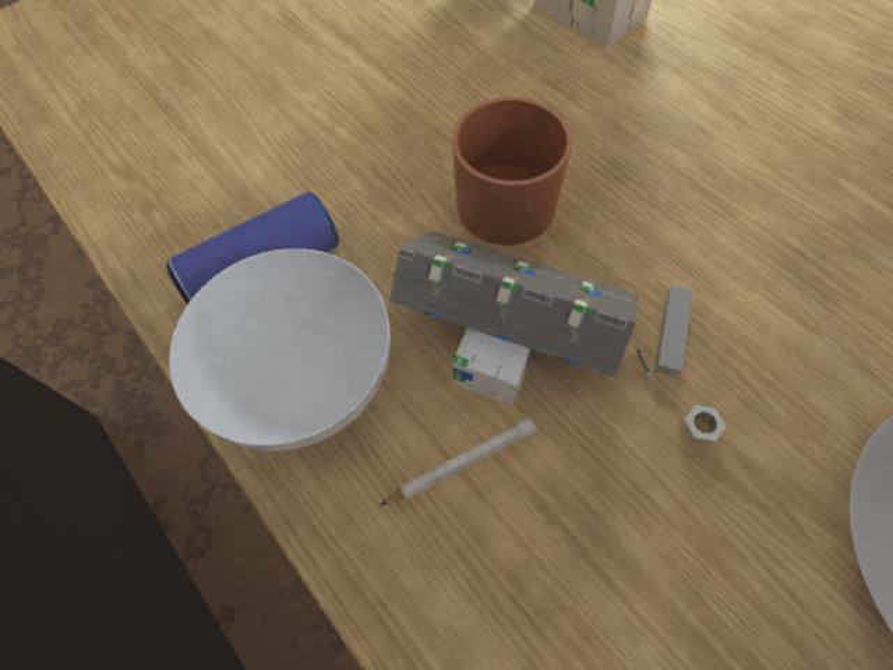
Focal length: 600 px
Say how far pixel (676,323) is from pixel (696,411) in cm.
7cm
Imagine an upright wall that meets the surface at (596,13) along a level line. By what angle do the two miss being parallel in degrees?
0 deg
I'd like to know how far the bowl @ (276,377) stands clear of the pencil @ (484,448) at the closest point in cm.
6cm
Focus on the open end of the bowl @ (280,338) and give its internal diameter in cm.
15cm
